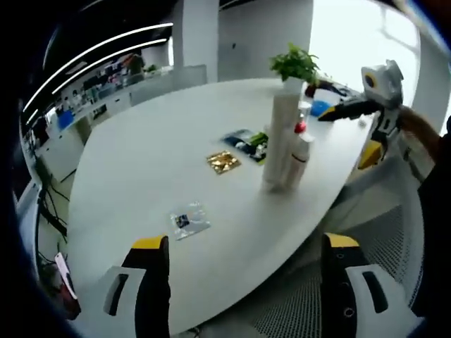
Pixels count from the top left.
**If a vertical crop line were drawn between the gold packet seen at <223, 161> and the green plant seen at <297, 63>, which side, left or right, should you keep to retain the green plant?
Options: right | left**
right

**To stop the green plant from being pushed sideways into the gold packet seen at <223, 161>, which side of the green plant should a stopper go on, left or right, as the camera sees it?
Options: left | right**
left

**If only the left half of the picture were kept, would the small bottle seen at <299, 156> be cropped out?
Options: yes | no**
yes

**A graduated filter darkens the photo progressively toward its top edge. Which of the green plant or the small bottle seen at <299, 156> gets darkened more?
Options: the green plant | the small bottle**
the green plant

**Starting at the camera, which would the arm touch after the longer straight move, the green plant or the gold packet seen at <223, 161>?
Options: the green plant | the gold packet**
the green plant

